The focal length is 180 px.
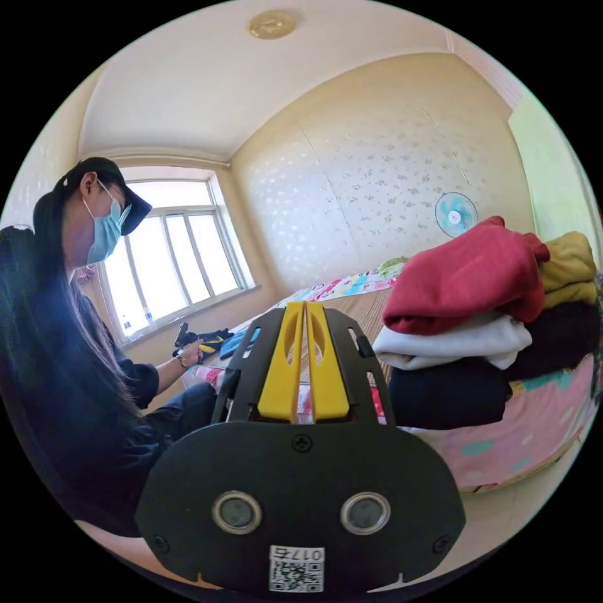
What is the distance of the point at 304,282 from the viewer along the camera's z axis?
234.6 centimetres

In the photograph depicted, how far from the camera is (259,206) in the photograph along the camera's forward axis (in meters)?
2.255

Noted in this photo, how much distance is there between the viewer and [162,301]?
5.314 ft

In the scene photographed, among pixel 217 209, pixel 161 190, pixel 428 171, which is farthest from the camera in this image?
pixel 217 209

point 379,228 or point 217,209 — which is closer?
point 379,228

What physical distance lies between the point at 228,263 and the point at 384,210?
2111 millimetres

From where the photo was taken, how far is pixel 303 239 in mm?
2119

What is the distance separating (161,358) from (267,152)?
2824mm

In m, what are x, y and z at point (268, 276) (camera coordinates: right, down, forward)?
(-0.495, -0.468, 2.579)

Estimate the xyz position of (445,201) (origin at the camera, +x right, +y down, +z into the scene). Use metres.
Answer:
(1.383, -1.022, 1.170)

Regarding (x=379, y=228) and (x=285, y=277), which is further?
(x=285, y=277)

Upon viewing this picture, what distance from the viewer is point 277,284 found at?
261.3 centimetres

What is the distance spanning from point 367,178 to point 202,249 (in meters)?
2.183

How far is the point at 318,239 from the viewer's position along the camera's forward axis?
2.019 m

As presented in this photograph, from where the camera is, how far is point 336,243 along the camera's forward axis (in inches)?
75.67

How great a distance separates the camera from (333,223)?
184.5cm

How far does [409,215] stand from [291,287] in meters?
1.744

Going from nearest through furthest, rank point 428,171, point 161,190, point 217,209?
point 428,171, point 161,190, point 217,209

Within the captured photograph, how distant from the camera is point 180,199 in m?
1.866

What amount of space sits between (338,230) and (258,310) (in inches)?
56.68

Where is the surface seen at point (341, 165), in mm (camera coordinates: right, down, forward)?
(432, -1539, 1521)

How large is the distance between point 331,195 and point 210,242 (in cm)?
172.5

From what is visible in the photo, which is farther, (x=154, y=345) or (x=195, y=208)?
(x=195, y=208)
